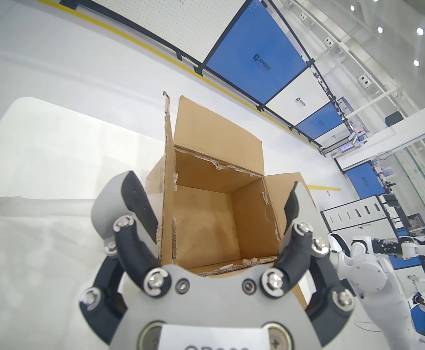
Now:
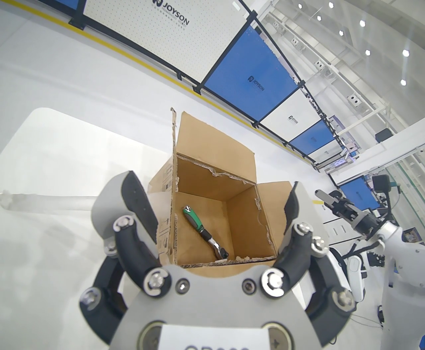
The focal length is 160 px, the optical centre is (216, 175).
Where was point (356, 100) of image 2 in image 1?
[367, 81]
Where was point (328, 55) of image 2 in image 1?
[339, 32]
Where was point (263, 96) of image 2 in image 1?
[269, 76]
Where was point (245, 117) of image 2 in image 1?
[249, 99]
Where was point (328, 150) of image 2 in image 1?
[336, 134]
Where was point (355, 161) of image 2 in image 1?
[363, 146]
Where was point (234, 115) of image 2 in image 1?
[238, 97]
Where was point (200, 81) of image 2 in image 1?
[201, 61]
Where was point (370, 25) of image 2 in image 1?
[381, 2]
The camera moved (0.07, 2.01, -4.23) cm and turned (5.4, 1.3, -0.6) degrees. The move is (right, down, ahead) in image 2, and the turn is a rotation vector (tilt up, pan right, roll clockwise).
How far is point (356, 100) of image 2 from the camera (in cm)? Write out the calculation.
Match in image 1: (367, 81)
Lens distortion: too large to triangulate
Depth by eye ≈ 533.8 cm
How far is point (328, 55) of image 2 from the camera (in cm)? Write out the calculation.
Match in image 1: (339, 32)
Lens distortion: too large to triangulate
Depth by eye ≈ 519.7 cm
